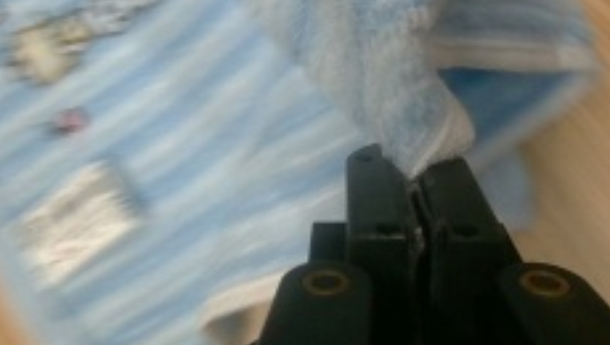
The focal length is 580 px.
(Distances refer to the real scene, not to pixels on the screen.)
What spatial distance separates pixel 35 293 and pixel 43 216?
2.7 cm

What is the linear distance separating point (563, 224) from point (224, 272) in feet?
0.384

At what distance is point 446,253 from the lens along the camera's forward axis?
0.254 ft

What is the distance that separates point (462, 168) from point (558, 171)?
0.110 metres

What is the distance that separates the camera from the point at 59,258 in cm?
20.6

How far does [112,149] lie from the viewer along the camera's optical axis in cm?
20.8

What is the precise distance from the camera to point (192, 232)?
0.203 meters

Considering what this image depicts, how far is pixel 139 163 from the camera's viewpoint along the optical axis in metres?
0.206

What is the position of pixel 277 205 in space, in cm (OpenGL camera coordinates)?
(-0.9, -1.1, -19.7)

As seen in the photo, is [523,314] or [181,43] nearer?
[523,314]

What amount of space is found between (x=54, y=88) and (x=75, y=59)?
0.013 meters

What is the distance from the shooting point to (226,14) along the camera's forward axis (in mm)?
208

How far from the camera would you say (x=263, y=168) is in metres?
0.201

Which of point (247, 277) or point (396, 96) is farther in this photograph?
point (247, 277)

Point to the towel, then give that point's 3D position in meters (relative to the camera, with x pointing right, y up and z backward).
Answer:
(420, 102), at (0.022, 0.013, -0.108)

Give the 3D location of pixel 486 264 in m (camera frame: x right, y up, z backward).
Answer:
(0.025, -0.012, -0.077)

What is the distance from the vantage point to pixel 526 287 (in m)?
0.070

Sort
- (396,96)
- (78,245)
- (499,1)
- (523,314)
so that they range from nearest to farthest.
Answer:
(523,314)
(396,96)
(499,1)
(78,245)
